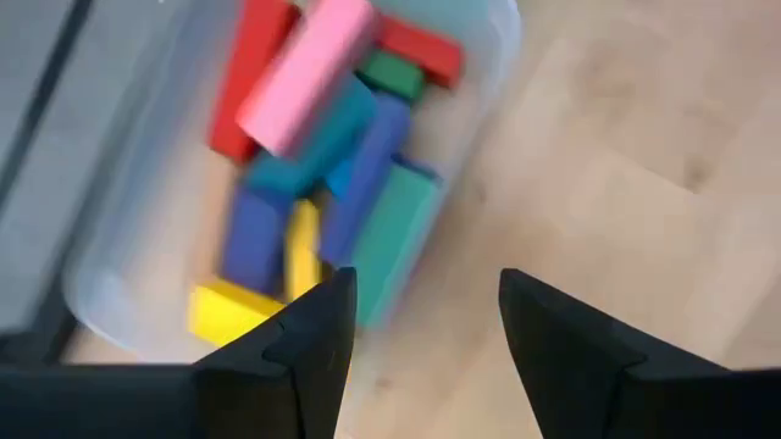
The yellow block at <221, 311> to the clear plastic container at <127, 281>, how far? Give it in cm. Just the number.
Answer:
10.0
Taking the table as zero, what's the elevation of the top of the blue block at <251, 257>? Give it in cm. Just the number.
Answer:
4.6
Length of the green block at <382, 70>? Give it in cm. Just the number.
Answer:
2.9
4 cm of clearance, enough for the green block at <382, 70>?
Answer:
yes
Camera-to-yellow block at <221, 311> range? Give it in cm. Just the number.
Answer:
17.3
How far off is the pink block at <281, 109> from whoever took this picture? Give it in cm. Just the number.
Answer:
16.3
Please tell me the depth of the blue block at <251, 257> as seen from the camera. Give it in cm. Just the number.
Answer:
17.5
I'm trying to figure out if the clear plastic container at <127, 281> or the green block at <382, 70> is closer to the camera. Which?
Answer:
green block
